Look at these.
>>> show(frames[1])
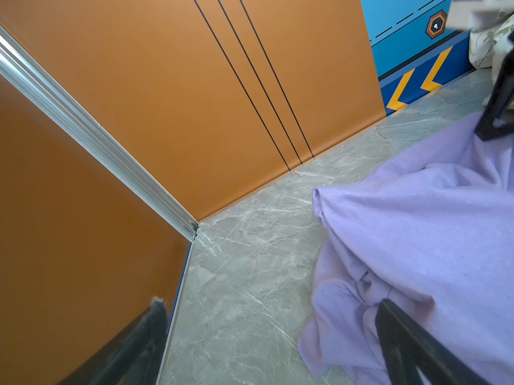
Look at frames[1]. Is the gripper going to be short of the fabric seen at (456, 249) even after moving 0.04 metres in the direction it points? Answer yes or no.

Yes.

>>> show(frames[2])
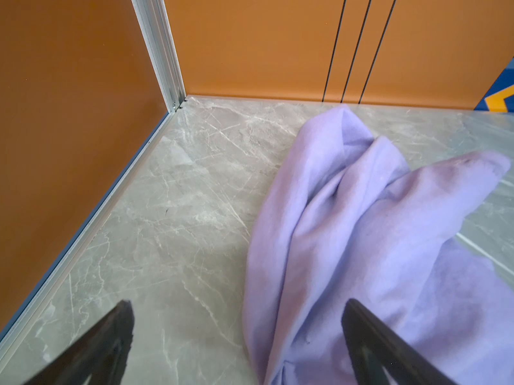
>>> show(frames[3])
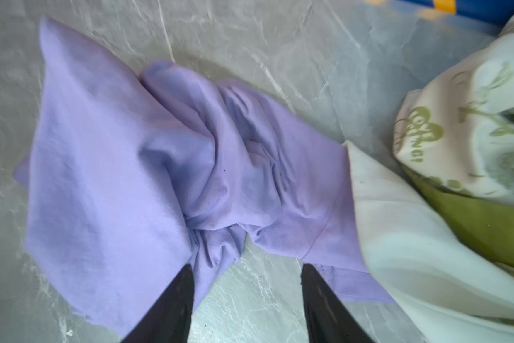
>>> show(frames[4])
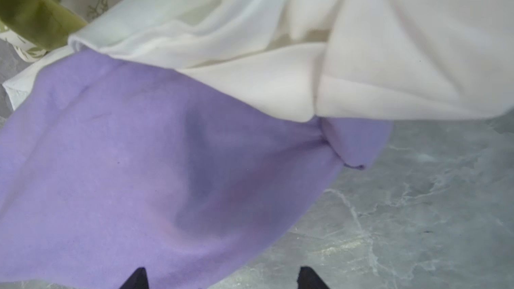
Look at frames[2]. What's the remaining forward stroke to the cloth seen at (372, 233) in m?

About 0.074 metres along the axis.

